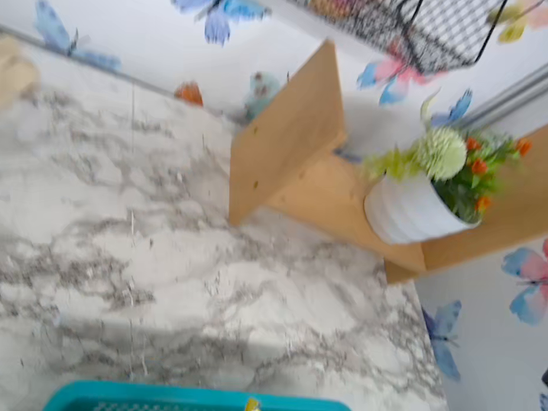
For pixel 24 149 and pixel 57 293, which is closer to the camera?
pixel 57 293

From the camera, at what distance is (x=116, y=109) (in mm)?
555

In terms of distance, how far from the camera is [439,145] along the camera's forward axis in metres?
0.603

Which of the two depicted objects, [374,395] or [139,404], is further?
[374,395]

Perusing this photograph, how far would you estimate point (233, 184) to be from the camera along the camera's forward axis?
2.071 feet

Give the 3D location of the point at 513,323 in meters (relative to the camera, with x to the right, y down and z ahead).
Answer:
(0.388, 0.192, 0.799)

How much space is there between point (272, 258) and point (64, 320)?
33.3 cm

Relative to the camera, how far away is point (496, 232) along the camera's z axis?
27.69 inches

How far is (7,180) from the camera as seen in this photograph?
0.406m

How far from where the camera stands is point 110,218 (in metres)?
0.478

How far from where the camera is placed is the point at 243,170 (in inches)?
24.35

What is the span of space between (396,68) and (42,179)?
0.598 metres

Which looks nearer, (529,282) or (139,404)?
(139,404)

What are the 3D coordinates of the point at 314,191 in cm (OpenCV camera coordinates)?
(5.4, -1.9, 64.7)

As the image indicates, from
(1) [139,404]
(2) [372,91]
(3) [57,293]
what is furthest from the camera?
(2) [372,91]

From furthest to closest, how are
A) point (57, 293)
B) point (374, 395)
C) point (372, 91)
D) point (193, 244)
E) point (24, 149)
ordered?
point (372, 91)
point (374, 395)
point (193, 244)
point (24, 149)
point (57, 293)

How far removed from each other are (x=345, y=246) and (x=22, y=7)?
0.628m

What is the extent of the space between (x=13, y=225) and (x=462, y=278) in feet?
2.646

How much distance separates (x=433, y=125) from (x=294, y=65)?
0.358m

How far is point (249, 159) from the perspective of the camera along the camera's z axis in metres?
0.612

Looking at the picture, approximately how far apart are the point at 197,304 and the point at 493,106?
0.677 meters

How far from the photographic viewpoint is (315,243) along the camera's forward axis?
0.718m

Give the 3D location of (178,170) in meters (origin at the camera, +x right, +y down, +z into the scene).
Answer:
(-0.145, -0.049, 0.586)
